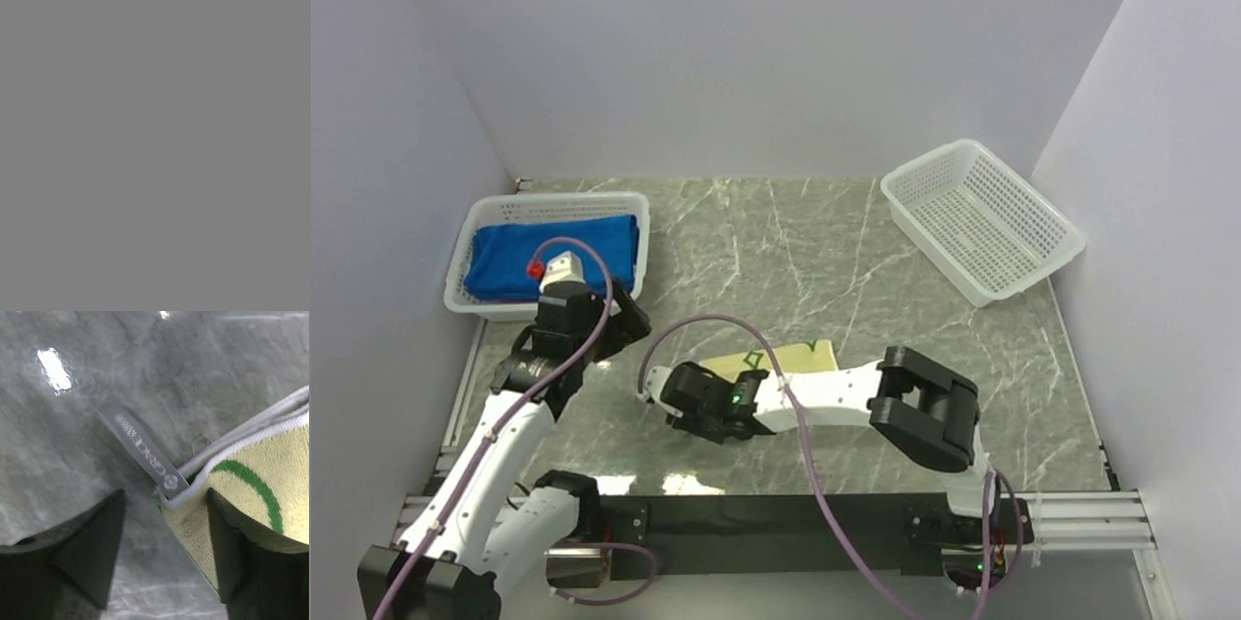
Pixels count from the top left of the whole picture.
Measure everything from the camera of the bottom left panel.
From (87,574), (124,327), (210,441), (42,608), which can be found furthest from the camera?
(210,441)

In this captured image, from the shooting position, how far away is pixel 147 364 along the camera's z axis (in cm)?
13.0

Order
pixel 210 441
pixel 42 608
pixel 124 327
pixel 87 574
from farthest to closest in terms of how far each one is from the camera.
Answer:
pixel 210 441 > pixel 124 327 > pixel 87 574 > pixel 42 608

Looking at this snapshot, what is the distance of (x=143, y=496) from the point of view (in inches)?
6.12

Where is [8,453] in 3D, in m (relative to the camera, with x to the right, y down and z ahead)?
(-0.077, -0.007, 0.139)

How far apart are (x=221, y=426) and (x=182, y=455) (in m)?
0.028

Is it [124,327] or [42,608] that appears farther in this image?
[124,327]

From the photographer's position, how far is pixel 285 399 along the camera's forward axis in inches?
5.48

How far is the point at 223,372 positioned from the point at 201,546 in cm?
9.7

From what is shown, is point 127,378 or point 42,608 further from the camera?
point 127,378

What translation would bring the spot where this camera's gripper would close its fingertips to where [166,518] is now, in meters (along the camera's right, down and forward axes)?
(0.000, 0.012, -0.007)

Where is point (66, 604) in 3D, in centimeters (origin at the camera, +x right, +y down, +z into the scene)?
(-2.6, 4.0, 7.5)

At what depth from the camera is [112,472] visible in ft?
0.487

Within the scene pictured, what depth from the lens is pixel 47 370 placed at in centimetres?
12.7

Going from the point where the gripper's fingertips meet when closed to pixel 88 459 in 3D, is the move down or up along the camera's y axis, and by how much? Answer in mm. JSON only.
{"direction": "up", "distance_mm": 21}

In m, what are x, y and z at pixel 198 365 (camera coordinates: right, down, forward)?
(0.023, -0.053, 0.132)

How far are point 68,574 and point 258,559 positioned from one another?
0.052 meters

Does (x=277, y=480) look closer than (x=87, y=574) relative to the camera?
No

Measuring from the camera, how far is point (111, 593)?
17.9 cm

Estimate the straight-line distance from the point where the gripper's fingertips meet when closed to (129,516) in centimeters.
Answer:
2.8

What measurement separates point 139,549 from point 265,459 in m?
0.098

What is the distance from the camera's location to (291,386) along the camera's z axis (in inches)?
5.52

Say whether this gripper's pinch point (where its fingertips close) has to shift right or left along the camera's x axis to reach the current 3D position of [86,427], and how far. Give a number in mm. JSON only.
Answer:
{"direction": "left", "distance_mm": 43}

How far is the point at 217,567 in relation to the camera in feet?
0.359

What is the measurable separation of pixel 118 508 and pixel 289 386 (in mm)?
118

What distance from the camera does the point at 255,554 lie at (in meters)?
0.060
